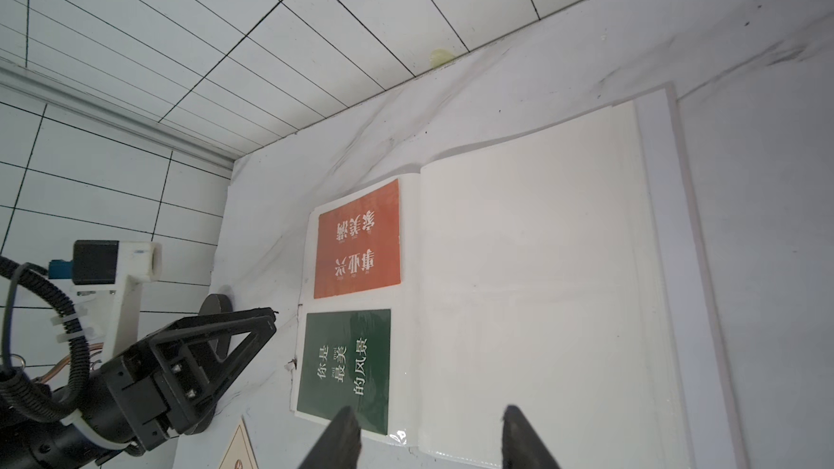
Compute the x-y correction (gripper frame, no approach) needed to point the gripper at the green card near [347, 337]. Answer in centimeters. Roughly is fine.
left: 9 centimeters, down: 15 centimeters
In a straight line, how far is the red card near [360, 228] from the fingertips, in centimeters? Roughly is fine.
29 centimeters
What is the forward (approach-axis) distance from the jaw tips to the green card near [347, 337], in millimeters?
203 millimeters
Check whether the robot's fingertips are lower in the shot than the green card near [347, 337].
yes
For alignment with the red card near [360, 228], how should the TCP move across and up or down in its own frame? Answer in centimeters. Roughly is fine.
left: 8 centimeters, down: 6 centimeters
